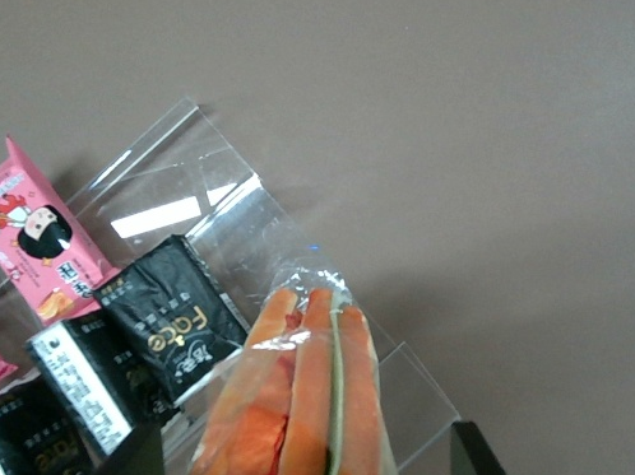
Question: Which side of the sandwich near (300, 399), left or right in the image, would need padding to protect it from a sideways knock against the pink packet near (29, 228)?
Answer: Left.

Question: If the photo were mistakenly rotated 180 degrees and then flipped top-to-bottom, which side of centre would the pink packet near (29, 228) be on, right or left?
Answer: Right.

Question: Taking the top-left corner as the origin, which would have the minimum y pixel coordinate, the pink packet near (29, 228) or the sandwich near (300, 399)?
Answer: The pink packet.

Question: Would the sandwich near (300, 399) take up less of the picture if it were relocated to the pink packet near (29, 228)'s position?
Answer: Yes.

